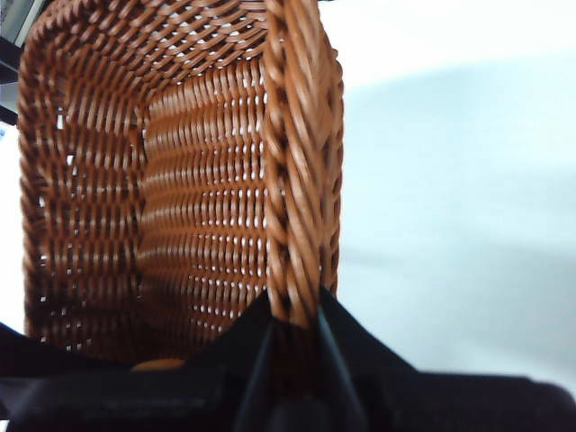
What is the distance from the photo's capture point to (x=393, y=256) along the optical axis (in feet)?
0.995

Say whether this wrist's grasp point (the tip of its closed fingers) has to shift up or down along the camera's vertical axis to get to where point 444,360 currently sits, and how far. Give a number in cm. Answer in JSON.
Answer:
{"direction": "down", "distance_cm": 6.4}

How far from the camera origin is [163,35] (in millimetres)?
199

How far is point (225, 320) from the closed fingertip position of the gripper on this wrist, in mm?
85

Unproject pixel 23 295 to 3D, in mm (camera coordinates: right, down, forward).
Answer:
(-136, 41, 205)

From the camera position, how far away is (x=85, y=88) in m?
0.226

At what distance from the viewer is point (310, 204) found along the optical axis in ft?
0.353

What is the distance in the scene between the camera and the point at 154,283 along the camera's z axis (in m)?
0.234

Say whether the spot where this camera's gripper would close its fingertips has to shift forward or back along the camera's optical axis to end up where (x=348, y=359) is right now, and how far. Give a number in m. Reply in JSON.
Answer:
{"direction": "back", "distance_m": 0.039}

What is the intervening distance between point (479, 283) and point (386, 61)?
0.218 m

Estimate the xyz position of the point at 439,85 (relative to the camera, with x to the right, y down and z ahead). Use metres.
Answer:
(0.119, -0.107, 0.335)

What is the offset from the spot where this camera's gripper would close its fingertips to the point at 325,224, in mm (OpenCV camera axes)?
(8, -27, 2)

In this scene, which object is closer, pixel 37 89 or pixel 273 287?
pixel 273 287

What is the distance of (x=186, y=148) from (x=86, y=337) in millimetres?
115

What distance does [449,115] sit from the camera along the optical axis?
0.320 meters

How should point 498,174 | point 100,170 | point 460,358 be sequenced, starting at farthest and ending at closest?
point 498,174 > point 460,358 > point 100,170

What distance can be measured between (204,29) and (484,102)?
218 millimetres

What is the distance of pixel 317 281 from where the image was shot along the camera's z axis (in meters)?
0.109

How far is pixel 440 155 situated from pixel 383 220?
6.6 centimetres

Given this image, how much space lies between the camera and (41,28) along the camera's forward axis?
0.651 feet

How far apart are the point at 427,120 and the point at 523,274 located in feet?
0.462

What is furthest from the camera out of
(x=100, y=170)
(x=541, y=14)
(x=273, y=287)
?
(x=541, y=14)

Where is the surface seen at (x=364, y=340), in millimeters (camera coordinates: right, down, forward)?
(16, 29, 93)

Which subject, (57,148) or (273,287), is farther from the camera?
(57,148)

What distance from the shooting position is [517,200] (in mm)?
272

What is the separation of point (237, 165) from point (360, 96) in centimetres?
21.4

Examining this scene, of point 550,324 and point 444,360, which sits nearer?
point 550,324
